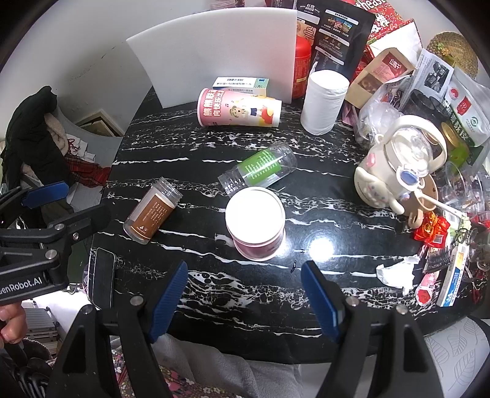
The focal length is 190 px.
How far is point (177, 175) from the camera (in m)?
0.370
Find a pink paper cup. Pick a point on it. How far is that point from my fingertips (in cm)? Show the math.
Where the fingertips would meet: pixel (245, 263), depth ≈ 12.9 cm
Pink paper cup: pixel (257, 223), depth ≈ 18.5 cm
Ahead = object depth - fingertip depth = 18.5 - 12.9 = 5.6 cm
Right of the fingertips ≈ 1.2 cm
Down from the fingertips ≈ -2.5 cm
Total distance = √(ahead² + right² + down²) = √(5.6² + 1.2² + (-2.5)²) = 6.2 cm
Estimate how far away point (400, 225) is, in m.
0.285
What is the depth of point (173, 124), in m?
0.416
